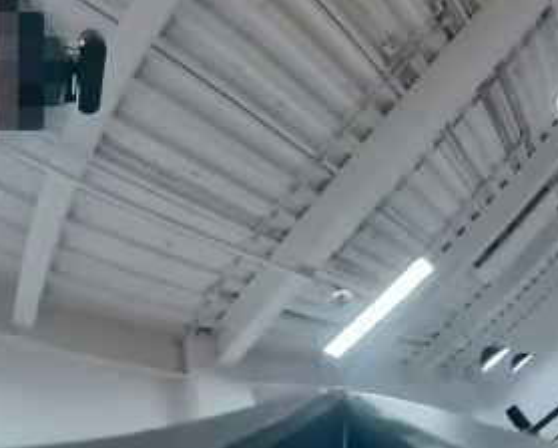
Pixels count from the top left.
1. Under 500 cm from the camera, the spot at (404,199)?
yes
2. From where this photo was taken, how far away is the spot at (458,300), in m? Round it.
It's roughly 3.95 m from the lens.
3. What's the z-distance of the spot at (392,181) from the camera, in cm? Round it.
Somewhere near 191 cm.
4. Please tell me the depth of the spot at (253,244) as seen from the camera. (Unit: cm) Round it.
The spot at (253,244) sits about 233 cm away.
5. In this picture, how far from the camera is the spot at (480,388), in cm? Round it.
The spot at (480,388) sits about 526 cm away.
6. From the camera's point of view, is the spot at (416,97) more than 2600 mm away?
no
